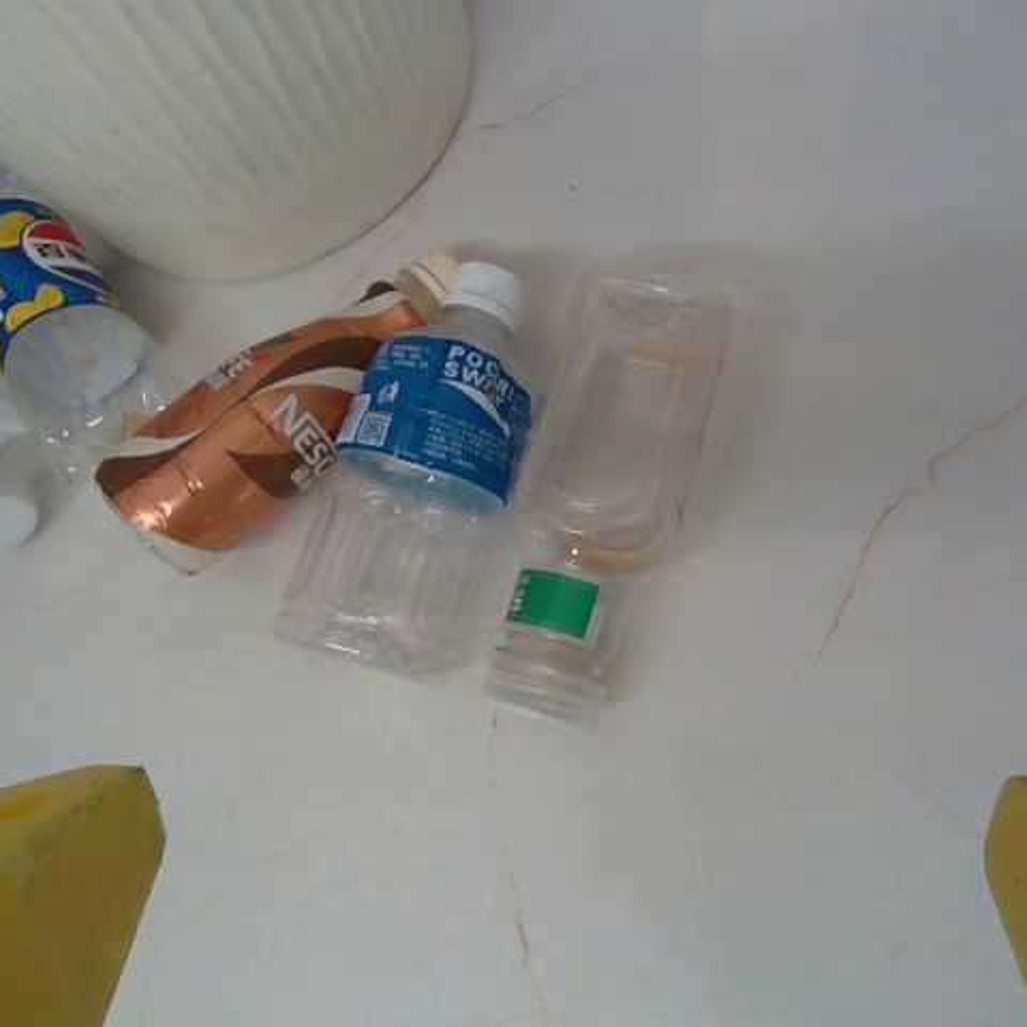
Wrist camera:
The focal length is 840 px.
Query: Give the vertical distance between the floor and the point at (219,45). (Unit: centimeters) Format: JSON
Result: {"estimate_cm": 12.0}
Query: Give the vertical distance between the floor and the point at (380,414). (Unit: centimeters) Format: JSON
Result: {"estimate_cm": 6.1}
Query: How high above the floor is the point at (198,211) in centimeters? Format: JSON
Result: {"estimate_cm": 5.4}
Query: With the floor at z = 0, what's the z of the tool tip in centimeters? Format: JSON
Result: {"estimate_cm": 21.7}
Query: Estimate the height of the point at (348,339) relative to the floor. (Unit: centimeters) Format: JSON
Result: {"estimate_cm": 4.1}
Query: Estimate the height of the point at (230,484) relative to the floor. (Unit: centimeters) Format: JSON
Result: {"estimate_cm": 5.2}
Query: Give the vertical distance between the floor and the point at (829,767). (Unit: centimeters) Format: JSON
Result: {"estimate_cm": 0.0}
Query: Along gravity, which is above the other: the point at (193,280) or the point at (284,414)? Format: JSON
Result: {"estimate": "point at (284,414)"}
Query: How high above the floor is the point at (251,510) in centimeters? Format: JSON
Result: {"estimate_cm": 4.1}
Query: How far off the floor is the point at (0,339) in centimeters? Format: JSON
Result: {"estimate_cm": 5.4}
